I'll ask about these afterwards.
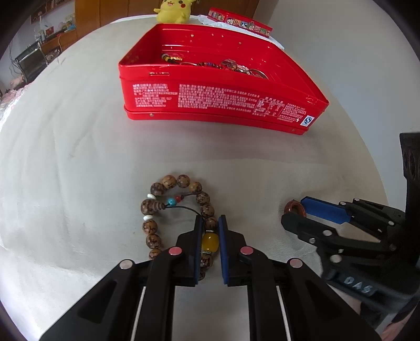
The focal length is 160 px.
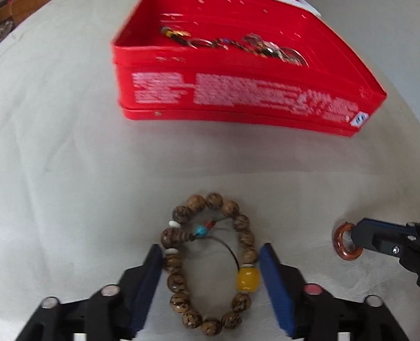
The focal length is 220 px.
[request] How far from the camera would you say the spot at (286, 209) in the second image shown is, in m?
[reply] The camera is 0.149 metres from the spot at (286, 209) in the second image shown.
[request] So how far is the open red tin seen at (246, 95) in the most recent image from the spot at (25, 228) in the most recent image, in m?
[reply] My estimate is 0.191 metres.
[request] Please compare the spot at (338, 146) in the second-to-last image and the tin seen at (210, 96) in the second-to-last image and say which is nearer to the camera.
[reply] Going with the tin seen at (210, 96) in the second-to-last image.
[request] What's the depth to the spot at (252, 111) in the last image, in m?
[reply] 0.174 metres from the camera.
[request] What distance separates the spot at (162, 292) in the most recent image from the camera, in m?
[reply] It's roughly 0.108 metres from the lens.
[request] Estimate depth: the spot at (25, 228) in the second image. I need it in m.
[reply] 0.109 metres or so.
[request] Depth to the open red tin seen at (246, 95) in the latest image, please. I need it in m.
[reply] Around 0.158 metres.
